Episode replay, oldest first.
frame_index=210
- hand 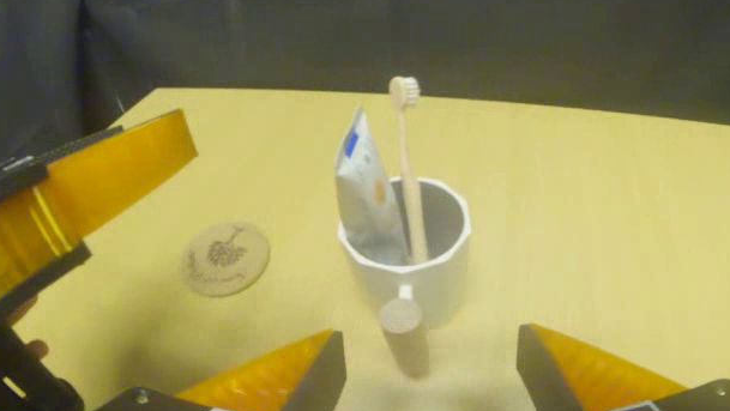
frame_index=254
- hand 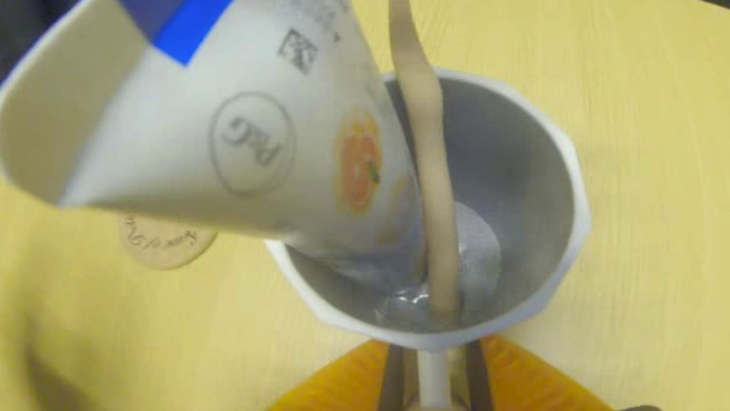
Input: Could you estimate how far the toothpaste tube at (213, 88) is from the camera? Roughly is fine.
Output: 4 cm from the camera.
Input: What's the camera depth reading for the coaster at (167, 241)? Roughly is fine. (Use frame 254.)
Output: Approximately 23 cm.
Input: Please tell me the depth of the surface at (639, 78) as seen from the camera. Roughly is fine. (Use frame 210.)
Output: Looks like 39 cm.
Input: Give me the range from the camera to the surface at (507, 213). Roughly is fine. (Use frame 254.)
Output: Somewhere near 14 cm.
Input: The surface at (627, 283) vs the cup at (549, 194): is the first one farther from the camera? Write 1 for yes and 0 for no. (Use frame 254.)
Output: 1
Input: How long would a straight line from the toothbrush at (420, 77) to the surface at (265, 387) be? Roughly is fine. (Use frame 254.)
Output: Straight line: 19 cm.
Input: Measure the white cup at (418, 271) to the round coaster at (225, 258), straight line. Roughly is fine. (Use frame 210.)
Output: Somewhere around 22 cm.
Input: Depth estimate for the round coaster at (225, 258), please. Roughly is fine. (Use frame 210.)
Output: I'd estimate 35 cm.
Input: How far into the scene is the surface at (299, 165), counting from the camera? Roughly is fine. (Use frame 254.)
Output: It's roughly 5 cm from the lens.
